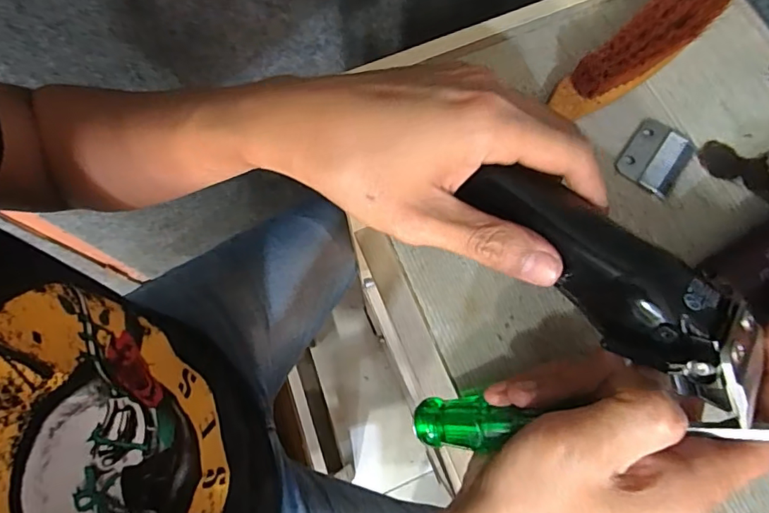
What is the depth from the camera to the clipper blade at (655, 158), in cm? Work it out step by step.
Edge pixels: (675, 129), (638, 186)
Real size across the view ≈ 4.4 cm
Apparent size = √((675 - 638)² + (186 - 129)²) = 68 px
Focal length ≈ 500 px
Distance = focal length · real size / apparent size = 500 · 4.4 / 68 = 32.4 cm
